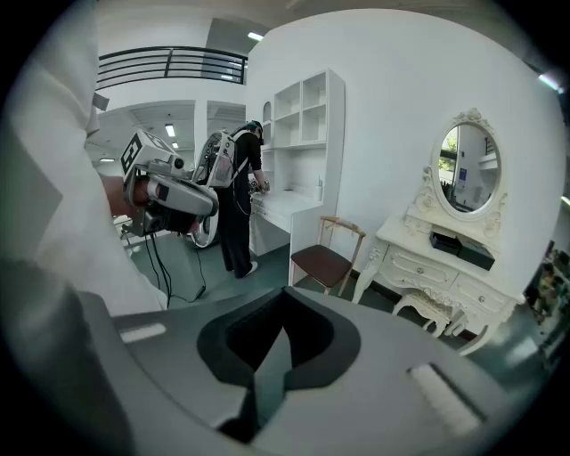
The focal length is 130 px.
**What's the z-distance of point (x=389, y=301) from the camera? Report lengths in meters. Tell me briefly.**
1.047 m, roughly.

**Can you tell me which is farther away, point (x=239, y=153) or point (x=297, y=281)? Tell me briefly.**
point (x=297, y=281)

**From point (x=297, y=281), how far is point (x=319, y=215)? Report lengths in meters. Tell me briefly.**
Roughly 0.702 m.

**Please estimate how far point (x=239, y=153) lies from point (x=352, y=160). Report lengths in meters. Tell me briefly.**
About 0.996 m.

